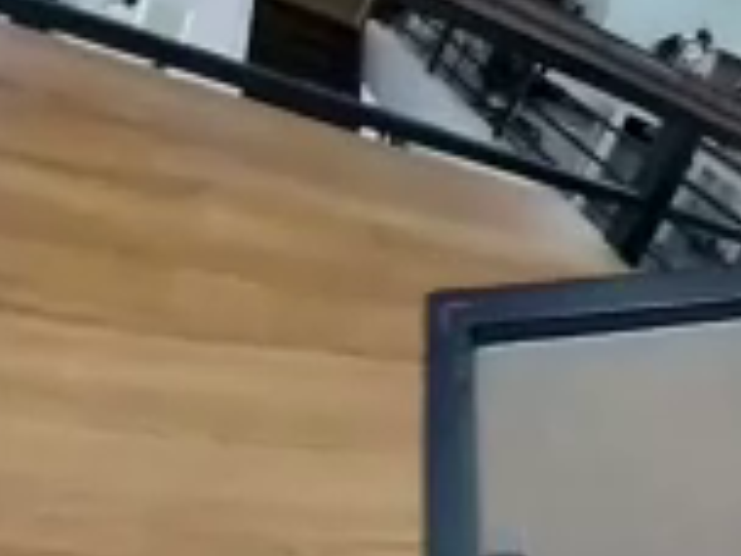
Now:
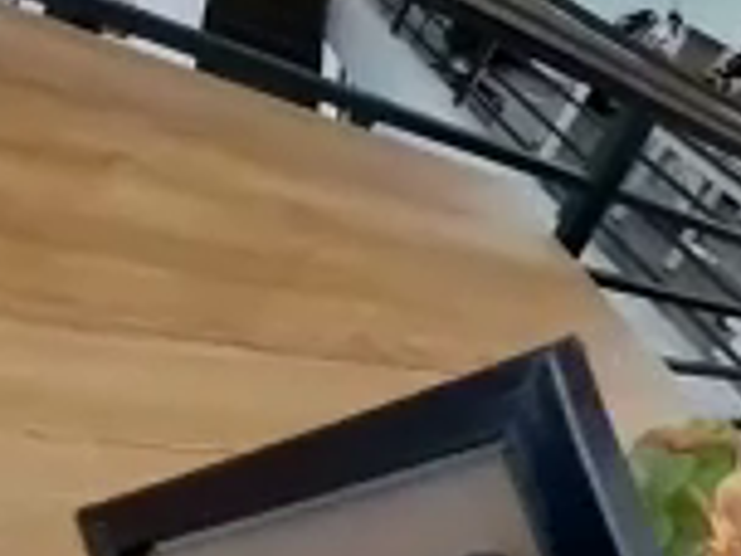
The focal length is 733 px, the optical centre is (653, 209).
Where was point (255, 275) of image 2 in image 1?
[344, 288]
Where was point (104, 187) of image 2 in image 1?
[195, 211]
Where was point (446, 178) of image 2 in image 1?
[505, 198]
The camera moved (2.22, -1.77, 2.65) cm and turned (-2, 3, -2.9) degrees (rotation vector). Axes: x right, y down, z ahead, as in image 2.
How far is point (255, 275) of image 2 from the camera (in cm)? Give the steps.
Same point in image 1: (344, 288)
Lens distortion: too large to triangulate
Depth ≈ 47.5 cm
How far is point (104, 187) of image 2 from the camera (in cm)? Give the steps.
Same point in image 1: (195, 211)
Lens distortion: too large to triangulate
Depth ≈ 44.2 cm
